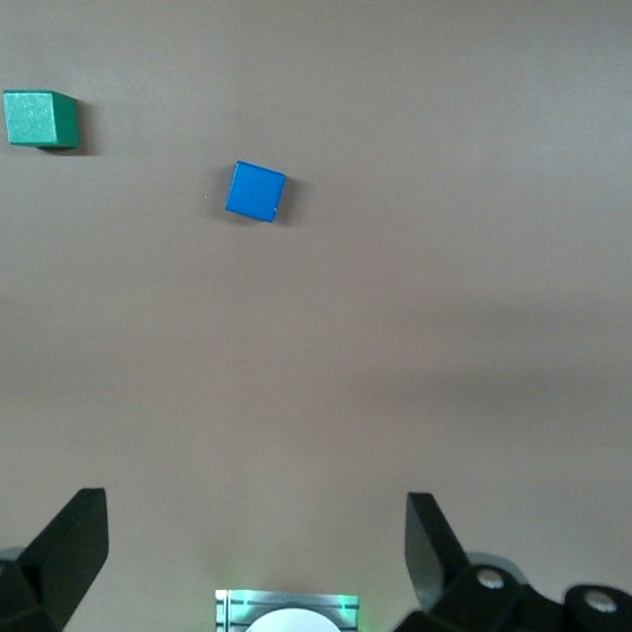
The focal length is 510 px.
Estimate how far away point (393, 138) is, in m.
0.533
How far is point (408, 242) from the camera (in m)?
0.561
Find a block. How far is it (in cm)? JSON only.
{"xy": [38, 115], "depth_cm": 48.3}
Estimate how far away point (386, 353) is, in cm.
59.5
